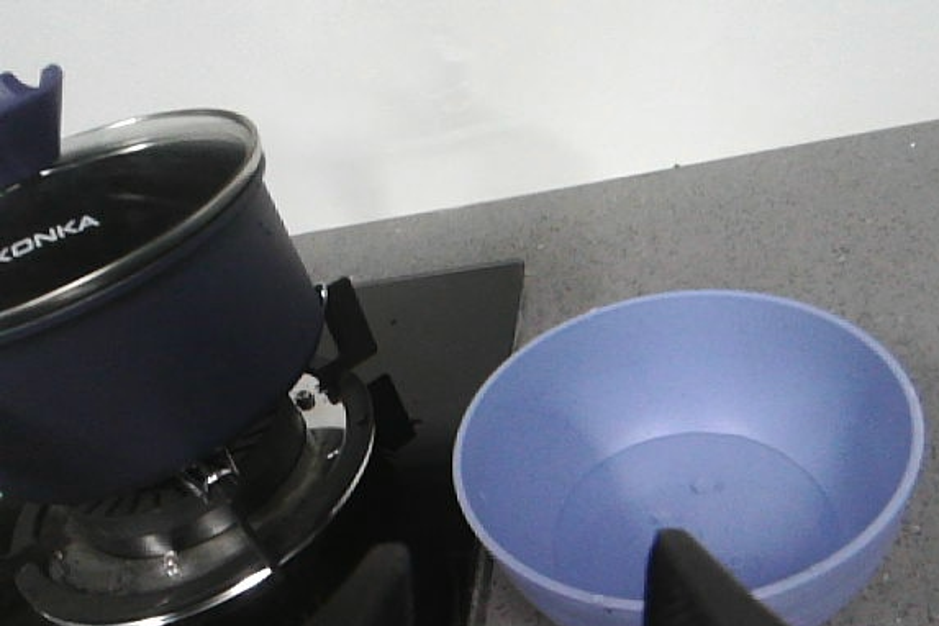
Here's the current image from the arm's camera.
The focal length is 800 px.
fingers to the light-blue bowl at (741,418) forward along the approach axis = 19.8 centimeters.
the light-blue bowl at (741,418) left/right of gripper = Right.
